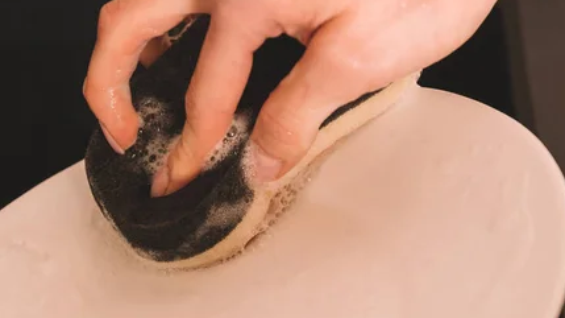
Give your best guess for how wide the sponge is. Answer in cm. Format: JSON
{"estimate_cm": 6.8}

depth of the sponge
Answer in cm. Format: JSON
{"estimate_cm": 43.8}

